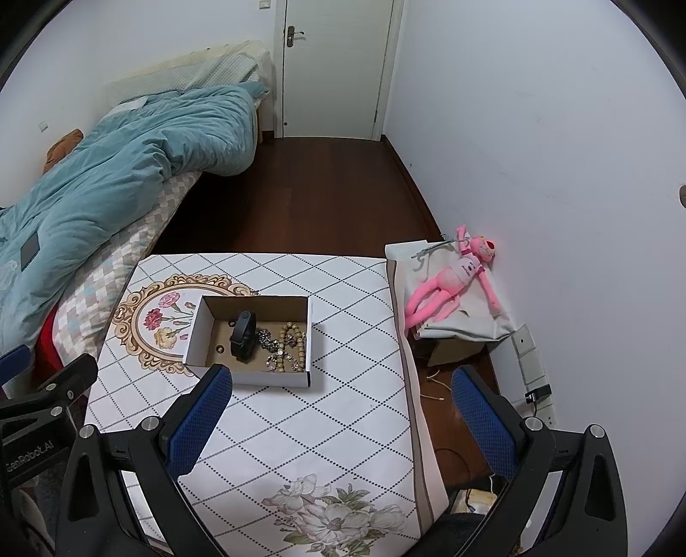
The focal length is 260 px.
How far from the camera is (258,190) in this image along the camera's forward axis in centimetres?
143.8

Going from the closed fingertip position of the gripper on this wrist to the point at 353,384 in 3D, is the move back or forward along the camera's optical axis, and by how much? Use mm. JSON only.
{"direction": "forward", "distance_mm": 255}

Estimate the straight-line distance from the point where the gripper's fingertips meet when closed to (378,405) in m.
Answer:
0.277

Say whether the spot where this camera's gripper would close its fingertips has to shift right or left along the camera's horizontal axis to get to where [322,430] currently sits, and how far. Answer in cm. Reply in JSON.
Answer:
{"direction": "left", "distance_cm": 2.7}

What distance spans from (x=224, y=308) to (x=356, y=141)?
6.972ft

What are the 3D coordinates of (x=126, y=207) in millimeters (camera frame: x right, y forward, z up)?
(-533, 473, 209)

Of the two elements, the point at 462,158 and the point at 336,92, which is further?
the point at 336,92

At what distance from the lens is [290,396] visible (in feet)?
1.195

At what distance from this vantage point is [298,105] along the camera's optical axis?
174.6 centimetres

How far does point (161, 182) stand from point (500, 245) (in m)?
1.078

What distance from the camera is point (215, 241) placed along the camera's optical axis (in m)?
1.156

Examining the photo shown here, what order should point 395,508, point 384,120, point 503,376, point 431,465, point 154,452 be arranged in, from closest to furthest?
point 154,452
point 395,508
point 431,465
point 503,376
point 384,120

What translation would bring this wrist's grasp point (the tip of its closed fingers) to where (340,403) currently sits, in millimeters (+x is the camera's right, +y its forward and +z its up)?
(-2, 236, -128)

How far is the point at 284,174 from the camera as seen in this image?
5.146 feet

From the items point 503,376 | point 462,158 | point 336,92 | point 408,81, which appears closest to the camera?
point 503,376

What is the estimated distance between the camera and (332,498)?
10.86 inches

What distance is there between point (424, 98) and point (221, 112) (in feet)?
3.623

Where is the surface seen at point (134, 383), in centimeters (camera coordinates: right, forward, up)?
(-35.4, 33.0, -15.7)

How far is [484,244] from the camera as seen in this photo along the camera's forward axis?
750mm

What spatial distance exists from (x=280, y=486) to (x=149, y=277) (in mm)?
479

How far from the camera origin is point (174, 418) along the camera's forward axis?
65 millimetres

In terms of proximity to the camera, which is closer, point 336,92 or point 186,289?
point 186,289

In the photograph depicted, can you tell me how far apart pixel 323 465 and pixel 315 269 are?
0.352m

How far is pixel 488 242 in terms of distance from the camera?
0.748m

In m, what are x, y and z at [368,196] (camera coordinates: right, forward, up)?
(0.162, 1.479, 0.557)

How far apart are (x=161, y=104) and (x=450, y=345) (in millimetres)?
2064

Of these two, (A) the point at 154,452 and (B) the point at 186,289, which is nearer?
(A) the point at 154,452
